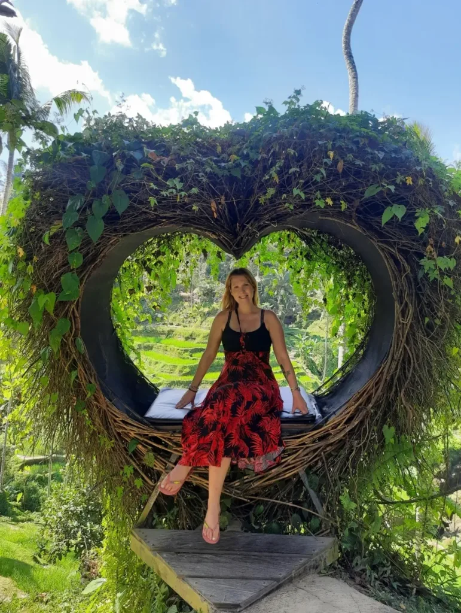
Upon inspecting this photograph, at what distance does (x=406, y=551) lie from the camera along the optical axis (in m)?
2.16

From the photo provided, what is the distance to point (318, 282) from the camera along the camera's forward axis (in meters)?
3.39

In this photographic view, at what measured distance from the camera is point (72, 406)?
219 cm

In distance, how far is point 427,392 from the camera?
2.06m

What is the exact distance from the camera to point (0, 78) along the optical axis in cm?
826

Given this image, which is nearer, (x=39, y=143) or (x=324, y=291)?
(x=39, y=143)

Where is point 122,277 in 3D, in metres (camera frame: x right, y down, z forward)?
(-0.85, -0.23, 2.92)

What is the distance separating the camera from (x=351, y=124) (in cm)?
177

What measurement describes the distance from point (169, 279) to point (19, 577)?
234 inches

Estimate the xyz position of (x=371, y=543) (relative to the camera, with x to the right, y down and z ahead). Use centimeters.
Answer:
(82, 137, 214)

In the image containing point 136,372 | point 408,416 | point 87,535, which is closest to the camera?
point 408,416

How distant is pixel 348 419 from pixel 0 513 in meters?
9.80

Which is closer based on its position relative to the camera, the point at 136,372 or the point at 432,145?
the point at 432,145

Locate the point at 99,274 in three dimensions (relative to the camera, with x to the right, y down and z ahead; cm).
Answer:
(-79, -19, 224)

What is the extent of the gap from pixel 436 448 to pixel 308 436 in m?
0.77

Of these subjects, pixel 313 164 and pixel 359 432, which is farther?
pixel 359 432

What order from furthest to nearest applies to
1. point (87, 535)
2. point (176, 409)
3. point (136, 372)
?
point (87, 535) > point (136, 372) > point (176, 409)

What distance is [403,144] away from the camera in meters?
1.80

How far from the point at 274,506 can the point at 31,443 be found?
1.59m

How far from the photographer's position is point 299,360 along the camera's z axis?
542 inches

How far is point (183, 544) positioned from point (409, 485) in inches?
52.9

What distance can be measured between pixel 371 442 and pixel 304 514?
58cm

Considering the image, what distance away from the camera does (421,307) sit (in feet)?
6.54
